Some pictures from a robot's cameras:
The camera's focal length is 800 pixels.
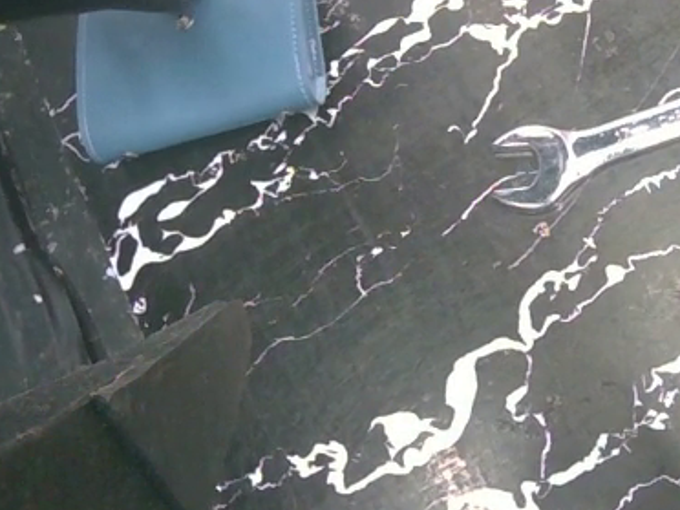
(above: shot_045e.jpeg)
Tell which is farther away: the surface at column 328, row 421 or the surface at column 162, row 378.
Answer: the surface at column 328, row 421
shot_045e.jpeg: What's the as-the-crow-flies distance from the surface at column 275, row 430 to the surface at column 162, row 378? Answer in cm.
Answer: 20.6 centimeters
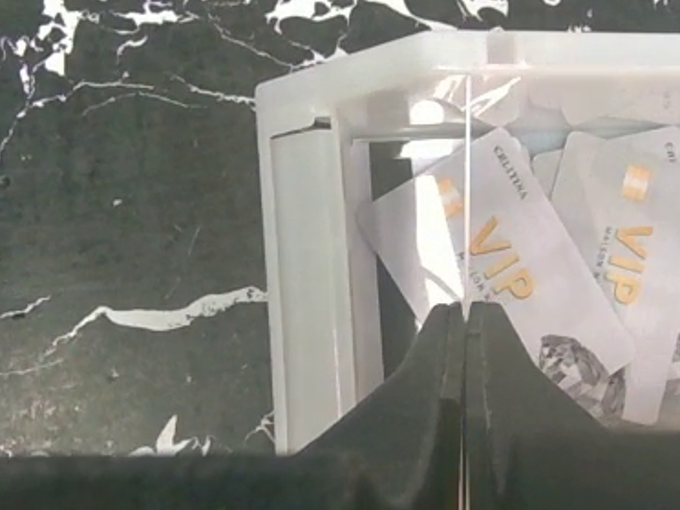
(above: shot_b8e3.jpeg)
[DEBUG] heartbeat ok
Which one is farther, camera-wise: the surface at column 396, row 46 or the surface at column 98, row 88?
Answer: the surface at column 98, row 88
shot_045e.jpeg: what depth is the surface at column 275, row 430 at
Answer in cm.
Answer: 31.6 centimeters
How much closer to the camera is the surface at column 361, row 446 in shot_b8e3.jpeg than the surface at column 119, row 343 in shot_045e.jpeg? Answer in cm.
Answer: 27.7 centimeters
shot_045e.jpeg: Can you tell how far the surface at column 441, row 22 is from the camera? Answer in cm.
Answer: 32.9 centimeters
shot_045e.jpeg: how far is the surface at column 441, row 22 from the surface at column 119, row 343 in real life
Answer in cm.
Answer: 19.2 centimeters
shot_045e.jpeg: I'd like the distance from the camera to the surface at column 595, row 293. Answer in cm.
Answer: 28.0 centimeters
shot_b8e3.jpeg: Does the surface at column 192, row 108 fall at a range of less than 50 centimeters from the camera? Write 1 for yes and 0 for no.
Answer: 1
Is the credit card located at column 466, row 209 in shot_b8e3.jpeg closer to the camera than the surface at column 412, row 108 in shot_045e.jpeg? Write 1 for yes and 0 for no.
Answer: 1
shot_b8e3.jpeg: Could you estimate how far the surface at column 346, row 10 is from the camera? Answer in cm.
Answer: 25.0 centimeters
